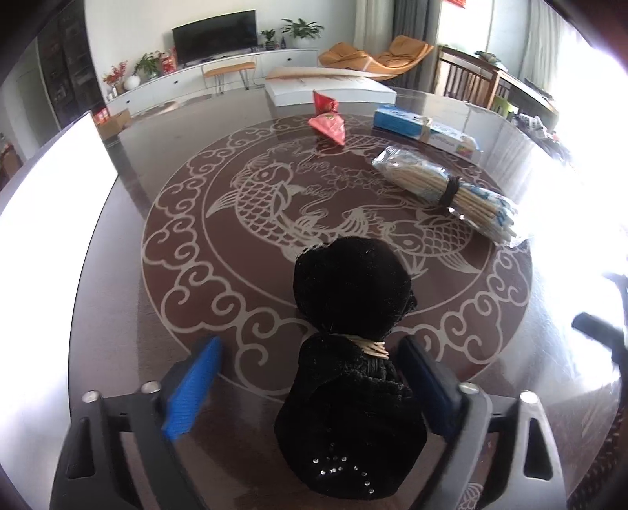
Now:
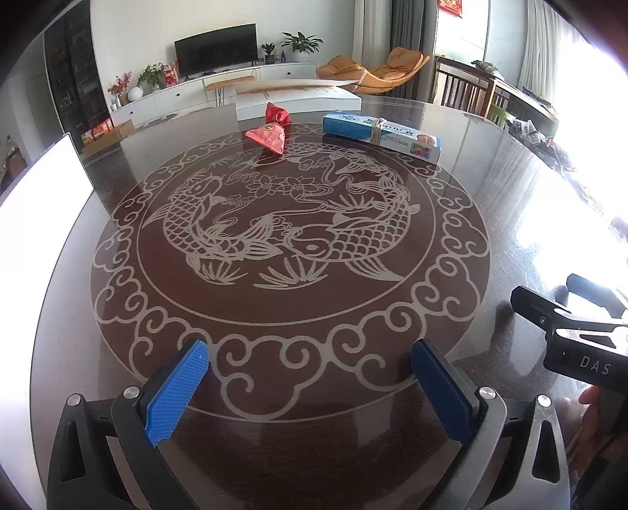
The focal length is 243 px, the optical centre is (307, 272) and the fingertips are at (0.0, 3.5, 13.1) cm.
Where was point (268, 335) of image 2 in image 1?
[395, 326]
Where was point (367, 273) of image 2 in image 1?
[455, 267]
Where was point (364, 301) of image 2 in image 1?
[459, 291]
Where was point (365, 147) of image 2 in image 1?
[414, 144]
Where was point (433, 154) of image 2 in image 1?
[475, 156]
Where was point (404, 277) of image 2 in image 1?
[480, 270]
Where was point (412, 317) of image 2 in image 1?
[491, 303]
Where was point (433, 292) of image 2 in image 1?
[500, 282]
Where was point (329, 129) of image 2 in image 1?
[379, 123]
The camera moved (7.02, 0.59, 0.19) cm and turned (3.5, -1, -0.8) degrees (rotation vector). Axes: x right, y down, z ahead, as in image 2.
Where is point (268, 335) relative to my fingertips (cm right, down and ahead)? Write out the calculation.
Match in image 1: (395, 326)
Lens distortion: small
With the camera's turn undone = (395, 326) rotated by (-3.5, 1, 0.8) degrees = (400, 344)
Disparity in x = 400 - 268 = 132 px
Pixels from centre = 400 - 307 = 93 px
Depth = (focal length * move right - pixels from centre * move ahead) / disparity = (243 * 7.02 - 93 * 0.19) / 132 = (1705.86 - 17.67) / 132 = 1688.19 / 132 = 12.8 cm
Right of the camera = (x - centre x) * depth / focal length = (268 - 307) * 12.8 / 243 = -2.1 cm
Down from the camera = (y - centre y) * depth / focal length = (335 - 272) * 12.8 / 243 = 3.3 cm
From the fingertips = (right, down, depth) - fingertips = (-2.1, 3.3, 12.8) - (0.0, 3.5, 13.1) = (-2.1, -0.2, -0.3) cm
Is that point where the fingertips would close? maybe
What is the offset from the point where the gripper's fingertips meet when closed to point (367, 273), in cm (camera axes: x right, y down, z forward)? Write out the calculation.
Match in image 1: (455, 267)
Lens distortion: too large to triangulate
Depth: about 14.3 cm
Right of the camera = (x - centre x) * depth / focal length = (367 - 307) * 14.3 / 243 = 3.5 cm
Down from the camera = (y - centre y) * depth / focal length = (273 - 272) * 14.3 / 243 = 0.1 cm
From the fingertips = (right, down, depth) - fingertips = (3.5, 0.1, 14.3) - (0.0, 3.5, 13.1) = (3.5, -3.4, 1.2) cm
Is that point where the fingertips would close? no
